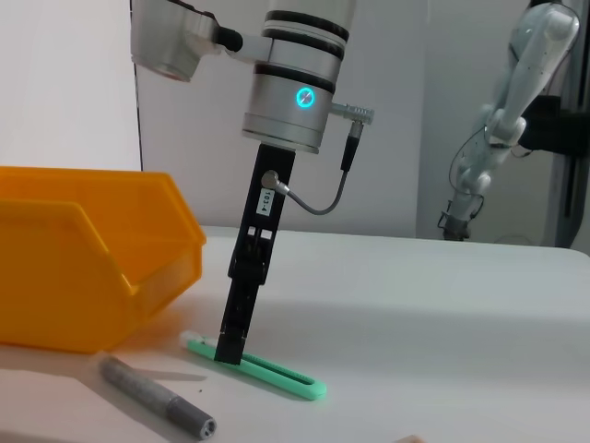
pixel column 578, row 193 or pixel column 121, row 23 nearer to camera Pixel column 121, row 23
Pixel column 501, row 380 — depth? ~38.9 cm
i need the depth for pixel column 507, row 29 ~208.1 cm
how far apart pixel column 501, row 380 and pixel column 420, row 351 ~6.2 cm
